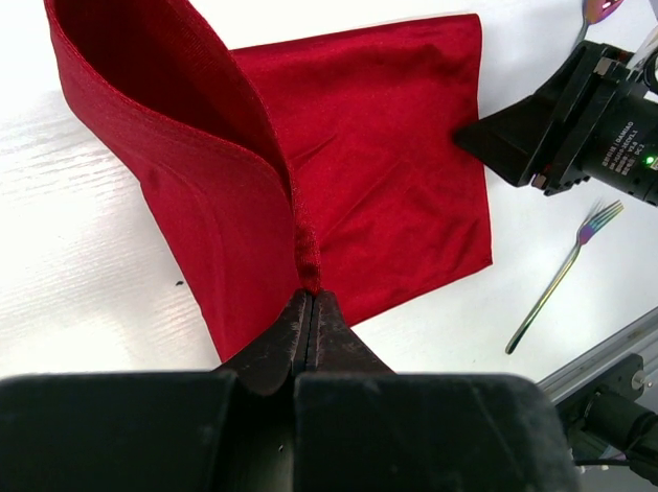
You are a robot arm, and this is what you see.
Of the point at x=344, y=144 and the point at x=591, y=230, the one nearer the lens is the point at x=344, y=144.
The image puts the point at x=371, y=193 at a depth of 34 cm.
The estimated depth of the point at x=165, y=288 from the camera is 30 cm.
